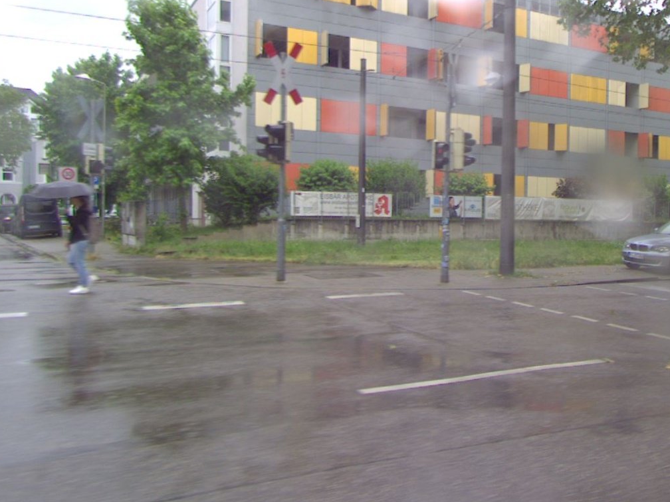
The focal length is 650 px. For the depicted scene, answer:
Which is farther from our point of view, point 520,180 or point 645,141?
point 645,141

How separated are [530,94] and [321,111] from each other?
11926mm

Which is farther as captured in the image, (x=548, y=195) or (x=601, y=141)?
(x=601, y=141)

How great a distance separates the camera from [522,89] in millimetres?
32863

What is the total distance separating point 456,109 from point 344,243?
12331 millimetres

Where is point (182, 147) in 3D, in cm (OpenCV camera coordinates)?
(-497, -331, 2248)

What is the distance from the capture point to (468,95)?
31.6 m

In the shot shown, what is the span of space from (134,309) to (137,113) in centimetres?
1507

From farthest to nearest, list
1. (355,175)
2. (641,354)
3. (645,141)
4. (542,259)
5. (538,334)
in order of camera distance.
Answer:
1. (645,141)
2. (355,175)
3. (542,259)
4. (538,334)
5. (641,354)

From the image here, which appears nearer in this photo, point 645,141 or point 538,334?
point 538,334

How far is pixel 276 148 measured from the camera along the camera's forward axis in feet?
45.3

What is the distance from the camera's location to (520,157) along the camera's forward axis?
33.0 metres

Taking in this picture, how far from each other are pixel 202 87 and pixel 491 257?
36.9 feet

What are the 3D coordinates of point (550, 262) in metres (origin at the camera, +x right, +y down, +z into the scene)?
(5.86, 0.31, 17.19)

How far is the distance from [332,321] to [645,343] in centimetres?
409

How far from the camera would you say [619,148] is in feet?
117

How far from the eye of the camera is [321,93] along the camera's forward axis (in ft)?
94.1

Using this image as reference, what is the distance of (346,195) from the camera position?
24.2 meters

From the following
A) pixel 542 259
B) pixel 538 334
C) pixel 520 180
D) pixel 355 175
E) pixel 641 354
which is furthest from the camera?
pixel 520 180

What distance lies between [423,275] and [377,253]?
17.0 feet

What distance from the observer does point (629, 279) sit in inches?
286

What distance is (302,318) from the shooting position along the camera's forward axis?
30.5 feet

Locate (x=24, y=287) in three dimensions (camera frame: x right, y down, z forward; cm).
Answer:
(-504, 57, 1157)
